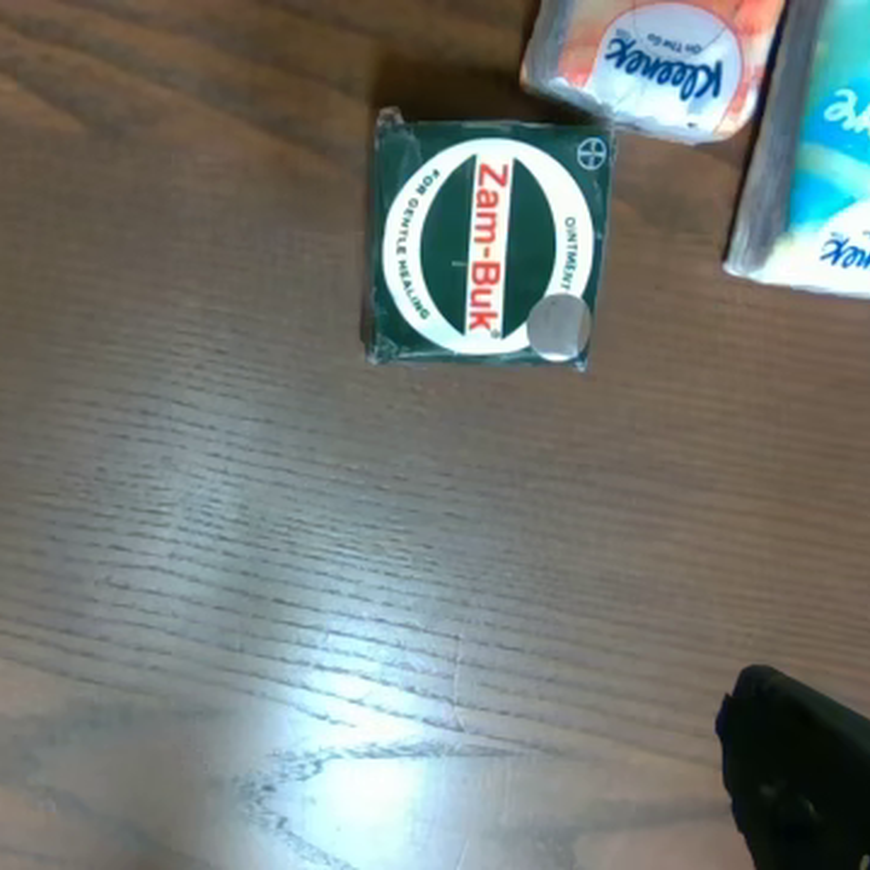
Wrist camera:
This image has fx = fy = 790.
Operator: Relative move from jaws to the green packet seen at column 489, row 192 (metres)? Answer in JSON. Count right and up and forward as positive.
Robot: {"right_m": 0.041, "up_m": 0.040, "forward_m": 0.138}
